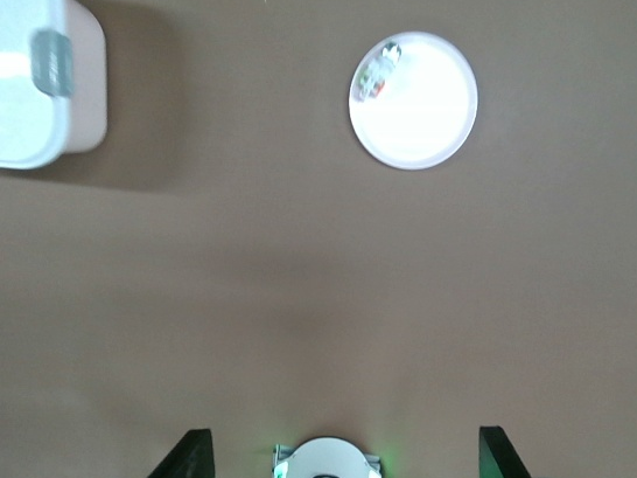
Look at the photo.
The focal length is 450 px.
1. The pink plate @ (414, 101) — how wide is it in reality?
Around 18.6 centimetres.
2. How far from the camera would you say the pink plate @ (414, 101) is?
Around 65.9 centimetres.
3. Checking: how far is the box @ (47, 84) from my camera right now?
Around 50.2 centimetres.
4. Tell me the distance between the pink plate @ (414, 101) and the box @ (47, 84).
Around 45.6 centimetres.
